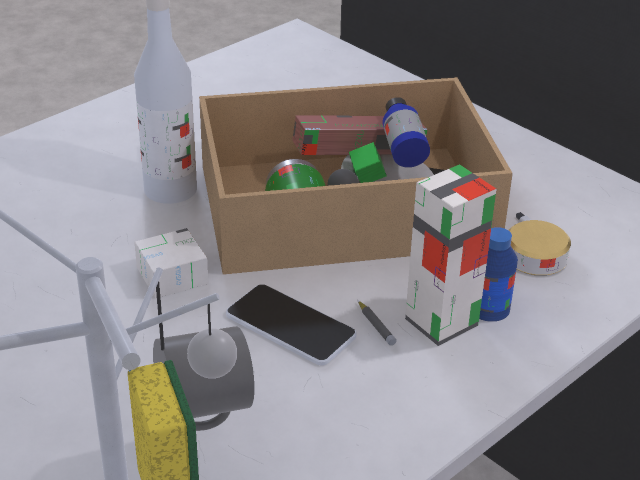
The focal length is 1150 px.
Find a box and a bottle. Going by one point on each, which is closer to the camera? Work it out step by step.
Box: pixel (339, 134), depth ~ 159.3 cm
Bottle: pixel (498, 276), depth ~ 138.5 cm
Comparison: 138.5 < 159.3
Answer: bottle
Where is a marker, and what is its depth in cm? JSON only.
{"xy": [377, 324], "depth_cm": 140.3}
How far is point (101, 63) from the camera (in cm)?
383.1
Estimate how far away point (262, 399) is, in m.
1.309
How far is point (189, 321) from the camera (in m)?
1.416
